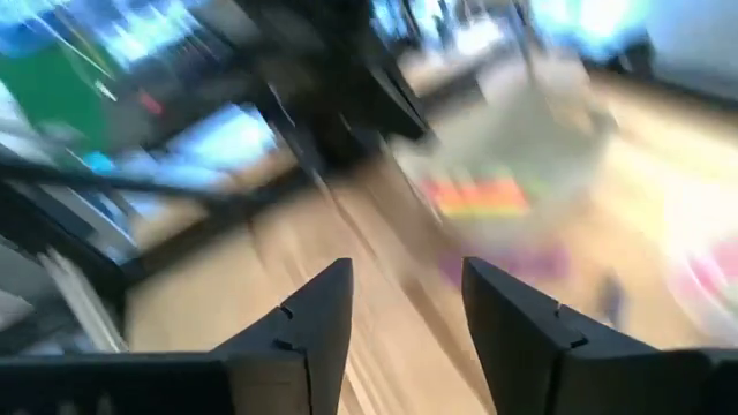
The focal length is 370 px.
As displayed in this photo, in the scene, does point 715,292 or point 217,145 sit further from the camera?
point 217,145

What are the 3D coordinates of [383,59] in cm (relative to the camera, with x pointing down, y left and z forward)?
(-10.0, -0.6, 25.1)

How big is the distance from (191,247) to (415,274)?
1.068ft

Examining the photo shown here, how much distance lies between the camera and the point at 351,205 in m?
0.500

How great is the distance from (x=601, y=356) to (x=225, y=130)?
807 millimetres

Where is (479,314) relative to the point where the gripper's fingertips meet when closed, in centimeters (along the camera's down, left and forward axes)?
(0.8, -1.5, -1.8)

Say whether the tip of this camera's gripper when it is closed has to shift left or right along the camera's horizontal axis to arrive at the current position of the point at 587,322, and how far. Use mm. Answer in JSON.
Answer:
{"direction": "right", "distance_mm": 27}

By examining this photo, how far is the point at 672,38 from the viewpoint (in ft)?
1.703

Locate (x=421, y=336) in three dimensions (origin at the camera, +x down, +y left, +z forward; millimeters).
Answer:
(120, -44, 348)

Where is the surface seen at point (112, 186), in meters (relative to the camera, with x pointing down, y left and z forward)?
(-0.024, 0.302, 0.426)

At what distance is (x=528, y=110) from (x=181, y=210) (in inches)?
20.62

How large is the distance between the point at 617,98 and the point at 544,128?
0.419ft

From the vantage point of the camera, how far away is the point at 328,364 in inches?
2.92

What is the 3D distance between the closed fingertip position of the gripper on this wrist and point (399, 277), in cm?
29.6

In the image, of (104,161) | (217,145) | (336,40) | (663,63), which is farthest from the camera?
(217,145)

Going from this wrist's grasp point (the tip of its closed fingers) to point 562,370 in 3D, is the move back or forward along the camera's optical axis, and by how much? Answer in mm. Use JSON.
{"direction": "back", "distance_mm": 51}

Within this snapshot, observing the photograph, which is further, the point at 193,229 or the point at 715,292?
the point at 193,229

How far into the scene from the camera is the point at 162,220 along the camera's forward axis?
1.941 ft

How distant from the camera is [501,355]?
0.262 ft

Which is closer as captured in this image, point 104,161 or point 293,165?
point 104,161

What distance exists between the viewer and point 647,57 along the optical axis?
1.673ft

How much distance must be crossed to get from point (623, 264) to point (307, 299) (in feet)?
1.159

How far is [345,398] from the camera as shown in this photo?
0.330 meters

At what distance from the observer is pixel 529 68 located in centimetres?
51.2

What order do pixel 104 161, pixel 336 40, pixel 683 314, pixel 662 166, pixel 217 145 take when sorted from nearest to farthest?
pixel 336 40 < pixel 683 314 < pixel 662 166 < pixel 104 161 < pixel 217 145

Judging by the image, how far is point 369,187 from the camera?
1.686ft
